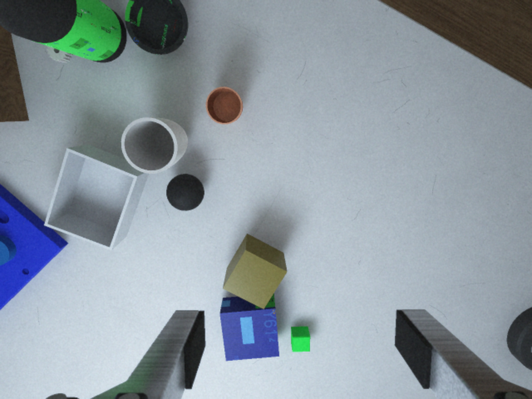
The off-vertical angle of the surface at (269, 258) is 1°.
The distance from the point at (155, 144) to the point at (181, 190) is 2.5 inches.
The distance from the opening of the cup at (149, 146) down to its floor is 2.9 inches.
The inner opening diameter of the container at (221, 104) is 1.2 inches.
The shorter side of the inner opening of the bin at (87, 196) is 2.6 inches.
